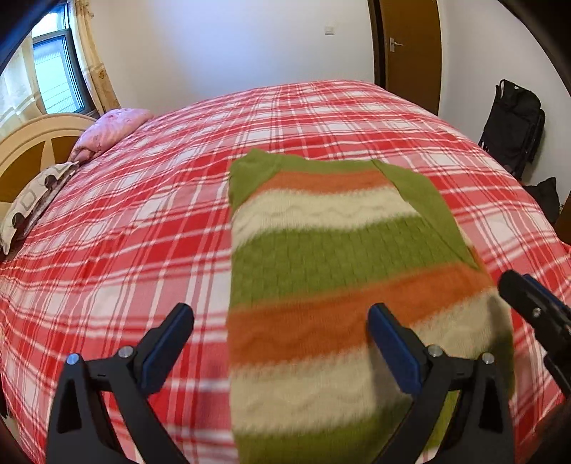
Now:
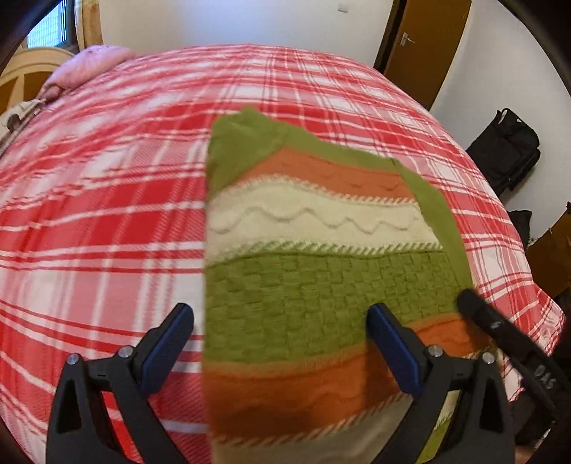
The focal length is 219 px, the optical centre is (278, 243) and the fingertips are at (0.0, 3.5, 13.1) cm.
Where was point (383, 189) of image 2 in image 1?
[362, 184]
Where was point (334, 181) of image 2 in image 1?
[318, 187]
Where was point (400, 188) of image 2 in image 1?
[379, 180]
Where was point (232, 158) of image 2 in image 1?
[242, 186]
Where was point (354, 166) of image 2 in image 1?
[338, 173]
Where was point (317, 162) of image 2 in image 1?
[305, 177]
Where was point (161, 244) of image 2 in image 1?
[203, 255]
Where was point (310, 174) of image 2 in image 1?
[298, 186]
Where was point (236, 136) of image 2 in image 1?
[243, 171]
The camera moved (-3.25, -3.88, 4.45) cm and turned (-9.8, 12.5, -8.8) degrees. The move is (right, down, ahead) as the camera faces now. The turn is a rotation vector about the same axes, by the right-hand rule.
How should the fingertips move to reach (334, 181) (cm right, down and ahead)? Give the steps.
Same point in image 1: (318, 187)
Lens distortion: small
Corrected for the turn = (318, 187) rotated by (9.8, -12.5, 8.8) degrees = (282, 150)
Parallax in x = 282 - 334 = -52 px
Pixels from centre = 282 - 278 = 4 px
Depth = (focal length · move right - pixels from centre · move ahead) / parallax = (219 · (-3.25) - 4 · 4.45) / (-52) = (-711.75 - 17.8) / (-52) = -729.55 / (-52) = 14.0 cm
Right of the camera ≈ 3.7 cm
Down from the camera ≈ -4.2 cm
Offset = (right, down, depth) - fingertips = (3.7, -4.2, 14.0) - (0.0, 3.5, 13.1) = (3.7, -7.7, 0.9) cm
If I closed now, would that point be between the fingertips? no
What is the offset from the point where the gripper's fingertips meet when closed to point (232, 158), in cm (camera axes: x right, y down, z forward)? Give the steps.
Same point in image 1: (242, 186)
Lens distortion: too large to triangulate
Depth by eye ≈ 13.1 cm
Right of the camera ≈ -3.0 cm
Down from the camera ≈ -5.5 cm
Offset = (right, down, depth) - fingertips = (-3.0, -5.5, 13.1) - (0.0, 3.5, 13.1) = (-3.0, -9.0, 0.0) cm
If I closed now, would that point be between the fingertips? no
